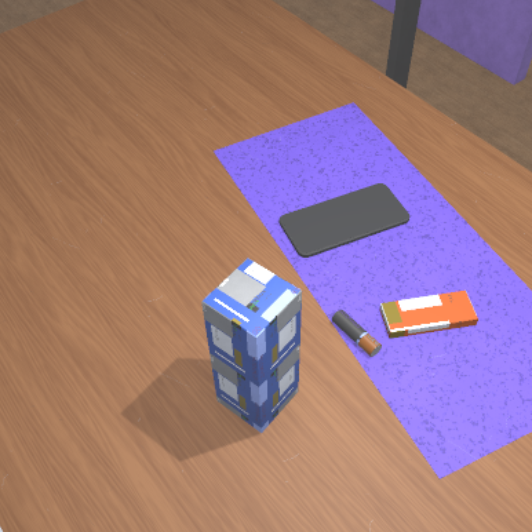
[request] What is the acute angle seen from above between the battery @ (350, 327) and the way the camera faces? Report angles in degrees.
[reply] 38
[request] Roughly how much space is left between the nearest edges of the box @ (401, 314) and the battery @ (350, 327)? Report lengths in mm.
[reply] 19
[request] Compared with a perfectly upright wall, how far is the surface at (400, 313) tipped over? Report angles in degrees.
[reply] 90
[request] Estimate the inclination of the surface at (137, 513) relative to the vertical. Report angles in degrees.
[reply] 90
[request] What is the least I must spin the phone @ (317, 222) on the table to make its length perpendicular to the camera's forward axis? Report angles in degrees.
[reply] 24
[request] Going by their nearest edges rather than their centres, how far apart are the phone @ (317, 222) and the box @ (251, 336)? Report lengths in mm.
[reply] 166
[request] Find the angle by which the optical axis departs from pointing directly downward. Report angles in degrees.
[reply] 40
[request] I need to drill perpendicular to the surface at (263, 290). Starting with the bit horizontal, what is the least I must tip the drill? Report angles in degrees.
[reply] 90
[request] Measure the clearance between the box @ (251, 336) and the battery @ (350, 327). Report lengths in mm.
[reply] 90
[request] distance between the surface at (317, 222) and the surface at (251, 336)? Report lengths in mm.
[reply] 349
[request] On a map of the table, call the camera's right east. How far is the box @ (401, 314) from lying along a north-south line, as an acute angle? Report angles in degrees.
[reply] 81
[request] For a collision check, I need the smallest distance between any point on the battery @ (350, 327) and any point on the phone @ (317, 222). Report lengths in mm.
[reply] 99
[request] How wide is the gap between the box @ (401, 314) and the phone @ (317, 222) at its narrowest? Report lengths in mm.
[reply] 108
